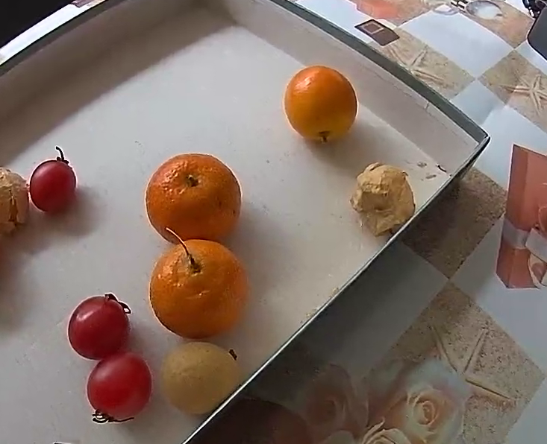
Give me the depth of the point at <16, 381>. Answer in a sentence.
It's roughly 16 cm from the lens.
Along the camera's viewing axis, how much farther is the point at <440, 10> than the point at <216, 181>? Answer in a sentence.
The point at <440, 10> sits 13 cm further back.
Say the depth of the point at <248, 159>. Answer in a sentence.
That's 22 cm.
Which is the more faraway one, the point at <403, 375> or the point at <529, 167>? Answer in a sentence.
The point at <529, 167> is deeper.
Please compute the straight-line distance between the point at <16, 381> and the point at <248, 159>. Tell me briefly.
Looks like 14 cm.
